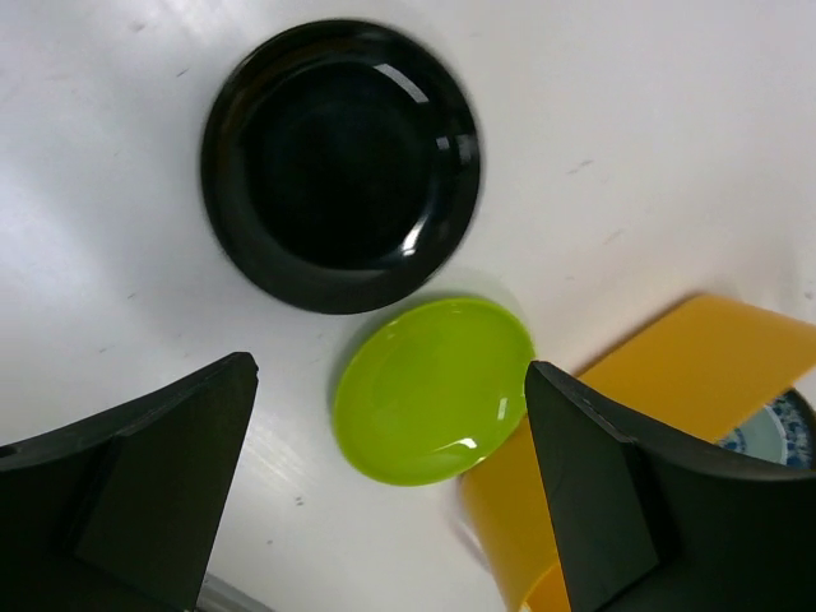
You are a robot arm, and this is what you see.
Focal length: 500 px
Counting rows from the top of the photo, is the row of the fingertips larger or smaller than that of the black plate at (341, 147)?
Larger
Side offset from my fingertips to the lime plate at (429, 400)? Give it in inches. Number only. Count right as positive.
0.8
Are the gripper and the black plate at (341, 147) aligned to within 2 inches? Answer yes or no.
Yes
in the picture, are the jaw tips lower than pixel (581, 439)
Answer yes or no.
No
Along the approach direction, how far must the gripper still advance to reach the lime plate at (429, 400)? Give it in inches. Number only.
3.7
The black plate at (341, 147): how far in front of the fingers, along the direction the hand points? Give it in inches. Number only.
5.8
